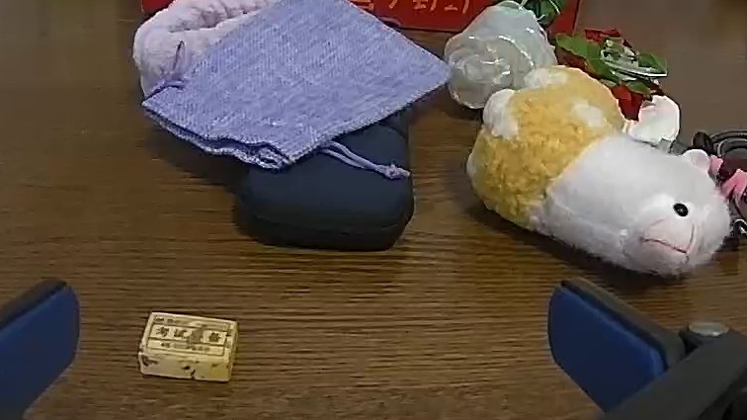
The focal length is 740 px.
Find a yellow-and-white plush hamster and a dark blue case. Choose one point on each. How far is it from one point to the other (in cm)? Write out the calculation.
Yellow-and-white plush hamster: pixel (596, 183), depth ≈ 28.0 cm
Dark blue case: pixel (334, 191), depth ≈ 29.9 cm
Offset in the image plane ≈ 10.5 cm
Depth offset = 29.9 - 28.0 = 1.9 cm
Straight-line distance = √(offset in the image plane² + depth offset²) = √(10.5² + 1.9²) = 10.7 cm
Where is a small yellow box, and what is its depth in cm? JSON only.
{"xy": [187, 346], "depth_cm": 23.5}
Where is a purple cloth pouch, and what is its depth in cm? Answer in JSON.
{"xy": [293, 78], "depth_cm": 36.6}
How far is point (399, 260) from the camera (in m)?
0.300
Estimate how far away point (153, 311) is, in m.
0.266
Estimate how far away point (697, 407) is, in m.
0.071
